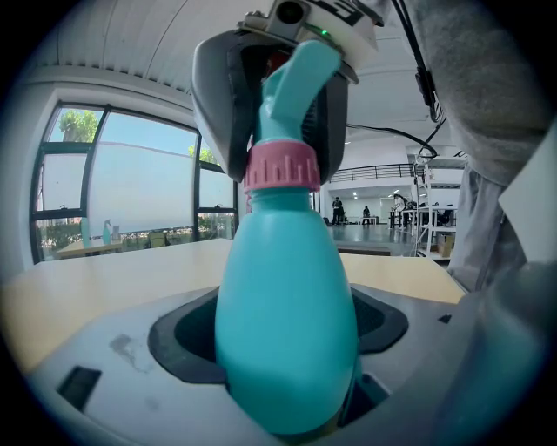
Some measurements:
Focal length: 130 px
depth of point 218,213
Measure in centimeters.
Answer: Somewhere near 254.6cm.
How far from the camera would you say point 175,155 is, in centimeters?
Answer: Somewhere near 177.0cm.
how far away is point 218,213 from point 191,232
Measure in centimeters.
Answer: ~64.4cm
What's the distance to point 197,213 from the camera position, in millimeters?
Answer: That's 2156mm.
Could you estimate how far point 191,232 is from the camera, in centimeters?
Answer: Around 211.3cm.
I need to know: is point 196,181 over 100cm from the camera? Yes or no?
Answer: yes
